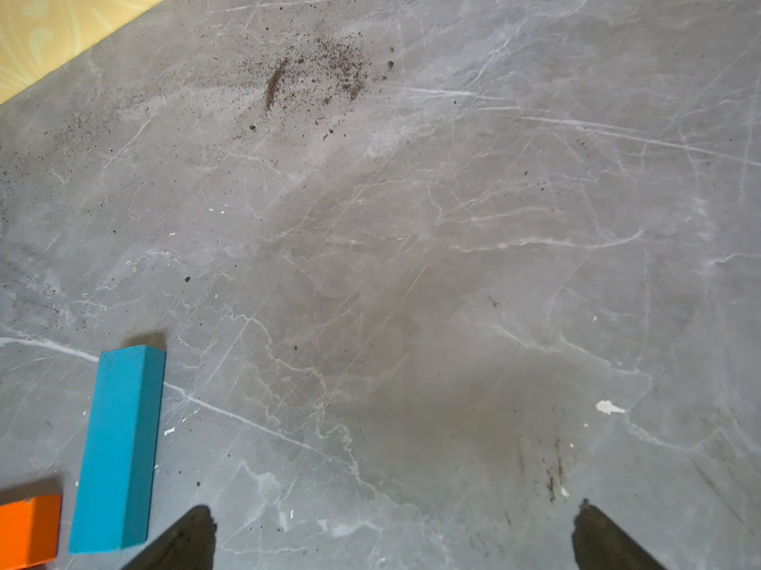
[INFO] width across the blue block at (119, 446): 4 cm
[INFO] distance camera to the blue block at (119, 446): 18 cm
